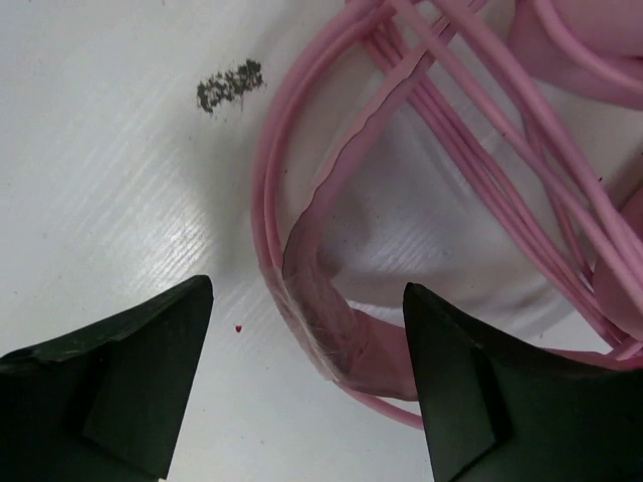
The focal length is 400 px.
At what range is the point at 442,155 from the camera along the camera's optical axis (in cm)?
17.1

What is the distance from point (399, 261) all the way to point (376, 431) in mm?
101

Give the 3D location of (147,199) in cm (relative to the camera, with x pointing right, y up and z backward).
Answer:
(-7.5, 1.9, -16.9)

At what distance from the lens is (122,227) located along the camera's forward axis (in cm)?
17.2

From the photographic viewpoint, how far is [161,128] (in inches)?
6.29

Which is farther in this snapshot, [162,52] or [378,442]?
[378,442]

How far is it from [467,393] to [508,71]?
0.125 metres

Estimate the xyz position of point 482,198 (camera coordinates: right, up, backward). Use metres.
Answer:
(0.073, 0.021, -0.179)

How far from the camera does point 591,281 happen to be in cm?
19.0

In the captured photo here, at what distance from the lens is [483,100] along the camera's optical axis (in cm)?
16.4

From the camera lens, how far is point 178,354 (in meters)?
0.121

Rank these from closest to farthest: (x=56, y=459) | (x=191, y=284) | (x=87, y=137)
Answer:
(x=56, y=459) → (x=191, y=284) → (x=87, y=137)

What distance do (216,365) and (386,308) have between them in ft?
0.293

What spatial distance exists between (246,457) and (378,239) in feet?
0.470

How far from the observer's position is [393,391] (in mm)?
152

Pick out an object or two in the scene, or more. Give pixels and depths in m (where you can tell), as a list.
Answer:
- pink headband (324, 326): 0.143 m
- thin pink cable (472, 181)

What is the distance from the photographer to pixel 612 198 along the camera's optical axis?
0.602 feet

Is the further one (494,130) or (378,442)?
(378,442)
